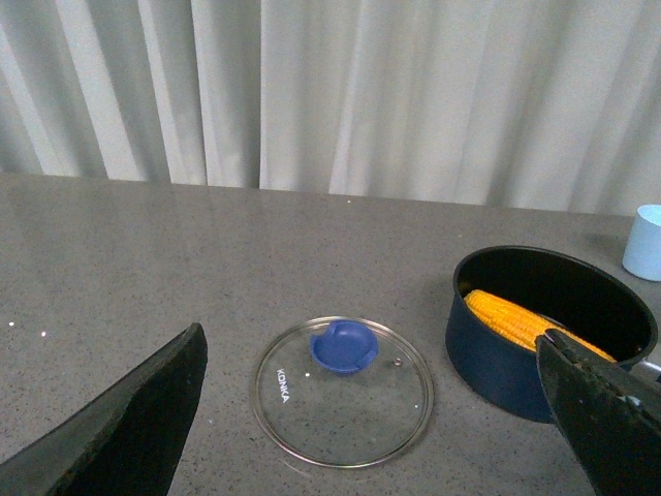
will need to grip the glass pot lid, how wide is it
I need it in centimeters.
16.6 centimeters.
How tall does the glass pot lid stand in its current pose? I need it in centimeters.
5.6 centimeters.
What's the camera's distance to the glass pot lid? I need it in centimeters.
38.1 centimeters.
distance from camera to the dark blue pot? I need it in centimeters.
41.8 centimeters.
